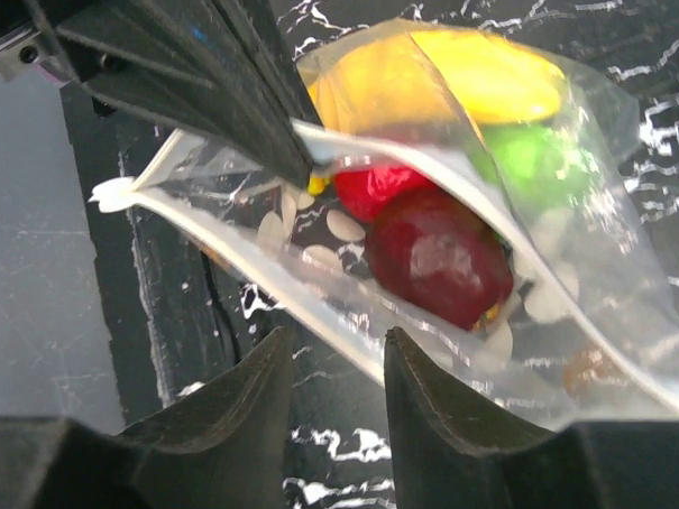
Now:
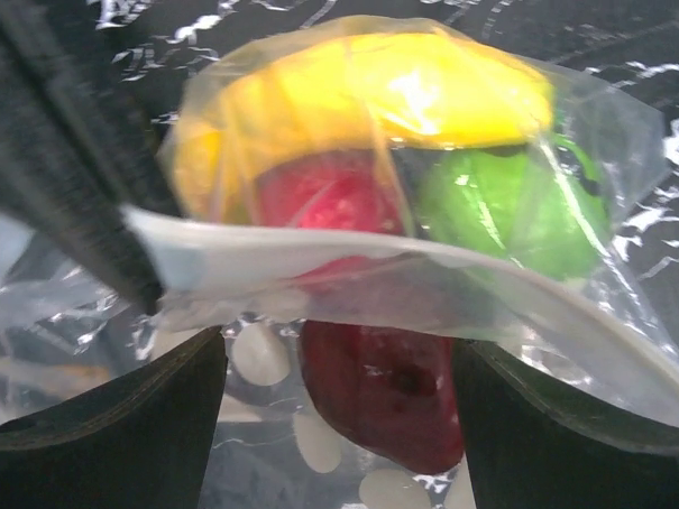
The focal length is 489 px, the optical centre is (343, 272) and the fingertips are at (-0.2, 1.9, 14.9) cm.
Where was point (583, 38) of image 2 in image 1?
[573, 53]
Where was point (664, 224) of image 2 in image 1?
[641, 191]
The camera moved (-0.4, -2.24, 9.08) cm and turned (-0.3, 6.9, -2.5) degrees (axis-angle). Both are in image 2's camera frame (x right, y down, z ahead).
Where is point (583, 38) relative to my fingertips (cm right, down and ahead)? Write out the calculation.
Match in image 1: (573, 53)
Lens distortion: small
Without the rotation = (573, 53) rotated by (0.3, -6.9, 2.5) degrees = (514, 69)
Disparity in x = 514 − 583 = -69 px
Pixels from centre = 514 − 343 = 171 px
Depth = (focal length × move right − pixels from centre × move ahead) / disparity = (489 × (-0.4) − 171 × 9.08) / (-69) = (-195.6 − 1552.68) / (-69) = -1748.28 / (-69) = 25.3 cm
Right of the camera ≈ 12.6 cm
Down from the camera ≈ -12.4 cm
Offset = (right, down, depth) − fingertips = (12.6, -12.4, 25.3) − (-0.2, 1.9, 14.9) = (12.8, -14.3, 10.4) cm
Between the fingers? no
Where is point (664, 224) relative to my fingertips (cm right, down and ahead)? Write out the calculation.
Match in image 1: (641, 191)
Lens distortion: small
Without the rotation = (641, 191) rotated by (0.3, -6.9, 2.5) degrees = (569, 205)
Disparity in x = 569 − 664 = -95 px
Pixels from centre = 569 − 343 = 226 px
Depth = (focal length × move right − pixels from centre × move ahead) / disparity = (489 × (-0.4) − 226 × 9.08) / (-95) = (-195.6 − 2052.08) / (-95) = -2247.68 / (-95) = 23.7 cm
Right of the camera ≈ 15.8 cm
Down from the camera ≈ -2.4 cm
Offset = (right, down, depth) − fingertips = (15.8, -2.4, 23.7) − (-0.2, 1.9, 14.9) = (16.0, -4.3, 8.8) cm
Between the fingers? no
